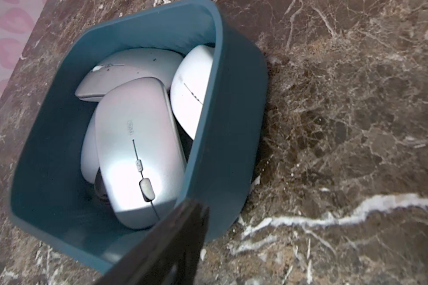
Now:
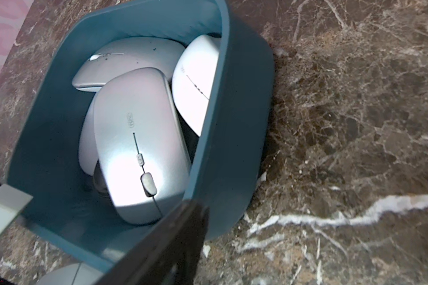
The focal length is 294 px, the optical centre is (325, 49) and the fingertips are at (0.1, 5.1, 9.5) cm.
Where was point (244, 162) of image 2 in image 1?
[237, 166]
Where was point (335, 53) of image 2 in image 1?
[325, 60]
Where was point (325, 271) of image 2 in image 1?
[315, 270]
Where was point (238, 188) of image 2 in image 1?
[233, 191]
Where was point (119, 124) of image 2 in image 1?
[119, 132]
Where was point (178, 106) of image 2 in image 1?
[176, 114]
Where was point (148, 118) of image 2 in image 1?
[147, 125]
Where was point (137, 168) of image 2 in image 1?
[136, 174]
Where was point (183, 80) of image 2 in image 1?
[180, 88]
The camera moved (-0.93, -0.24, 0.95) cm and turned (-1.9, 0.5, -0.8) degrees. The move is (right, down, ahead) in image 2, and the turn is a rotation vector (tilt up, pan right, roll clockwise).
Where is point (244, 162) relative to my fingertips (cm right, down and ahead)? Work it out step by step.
In image 1: (237, 166)
Lens distortion: small
Without the rotation = (237, 166) rotated by (1.9, -0.5, 0.8) degrees = (234, 154)
Disparity in x = 234 - 244 = -10 px
Pixels from centre = 234 - 325 = -91 px
Depth = (focal length * move right - pixels from centre * move ahead) / disparity = (294 * (-0.93) - (-91) * 0.95) / (-10) = (-273.42 - (-86.45)) / (-10) = -186.97 / (-10) = 18.7 cm
Right of the camera ~ -5.1 cm
Down from the camera ~ 6.7 cm
From the fingertips = (right, down, depth) - fingertips = (-5.1, 6.7, 18.7) - (0.1, 5.1, 9.5) = (-5.2, 1.6, 9.2) cm
If I closed now, would that point be between the fingertips? no
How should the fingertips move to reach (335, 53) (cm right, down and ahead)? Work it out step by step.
In image 1: (325, 60)
Lens distortion: small
Without the rotation = (325, 60) rotated by (1.9, -0.5, 0.8) degrees = (322, 50)
Disparity in x = 322 - 335 = -13 px
Pixels from centre = 322 - 325 = -3 px
Depth = (focal length * move right - pixels from centre * move ahead) / disparity = (294 * (-0.93) - (-3) * 0.95) / (-13) = (-273.42 - (-2.85)) / (-13) = -270.57 / (-13) = 20.8 cm
Right of the camera = (x - centre x) * depth / focal length = (335 - 325) * 20.8 / 294 = 0.7 cm
Down from the camera = (y - centre y) * depth / focal length = (53 - 49) * 20.8 / 294 = 0.3 cm
From the fingertips = (right, down, depth) - fingertips = (0.7, 0.3, 20.8) - (0.1, 5.1, 9.5) = (0.6, -4.8, 11.3) cm
If I closed now, would that point be between the fingertips? no
